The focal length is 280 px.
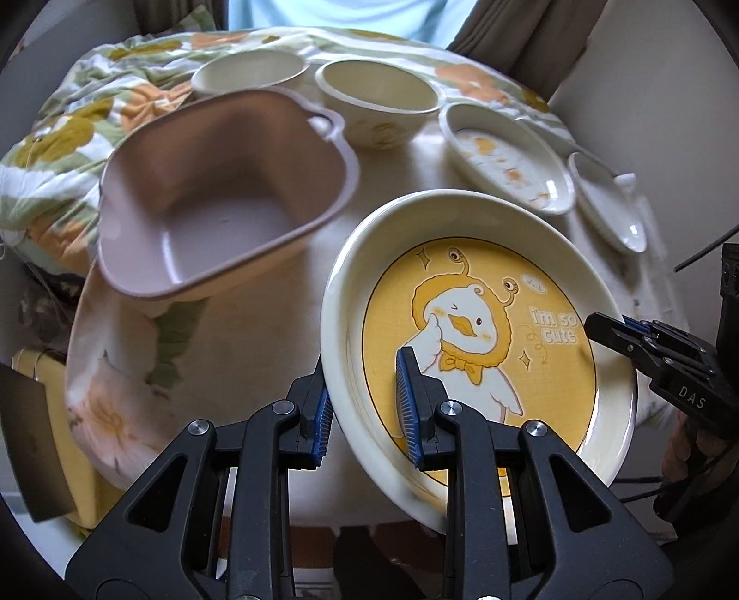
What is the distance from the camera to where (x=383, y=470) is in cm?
7.6

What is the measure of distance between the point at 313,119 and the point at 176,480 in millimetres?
200

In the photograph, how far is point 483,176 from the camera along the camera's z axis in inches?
9.15

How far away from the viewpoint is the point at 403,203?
142 millimetres

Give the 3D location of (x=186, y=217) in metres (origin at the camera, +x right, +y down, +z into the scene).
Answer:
(-0.140, -0.052, 0.181)

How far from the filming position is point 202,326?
0.155 meters

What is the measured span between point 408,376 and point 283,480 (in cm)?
5.8

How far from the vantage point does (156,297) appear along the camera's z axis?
0.096 metres

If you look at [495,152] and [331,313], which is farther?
[495,152]

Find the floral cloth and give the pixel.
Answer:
(69,139)

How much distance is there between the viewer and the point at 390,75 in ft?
0.794

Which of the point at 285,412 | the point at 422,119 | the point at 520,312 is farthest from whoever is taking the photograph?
the point at 422,119

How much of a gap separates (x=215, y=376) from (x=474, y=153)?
0.330 metres

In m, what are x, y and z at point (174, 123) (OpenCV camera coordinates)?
(-0.145, -0.120, 0.148)

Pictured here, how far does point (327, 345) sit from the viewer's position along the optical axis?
0.327 feet

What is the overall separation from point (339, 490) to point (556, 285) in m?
0.196

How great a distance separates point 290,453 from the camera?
6.6 centimetres

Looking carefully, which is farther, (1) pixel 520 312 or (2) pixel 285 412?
(1) pixel 520 312
